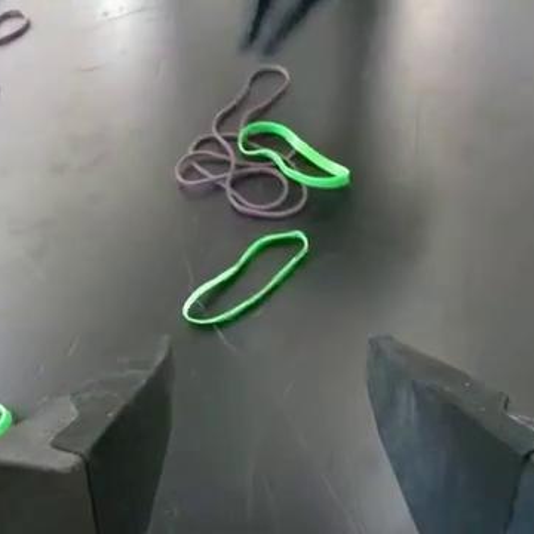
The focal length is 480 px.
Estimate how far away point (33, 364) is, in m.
0.256
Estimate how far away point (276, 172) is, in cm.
29.3
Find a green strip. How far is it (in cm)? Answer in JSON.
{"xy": [288, 236], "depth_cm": 26.8}
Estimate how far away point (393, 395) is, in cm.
9.1
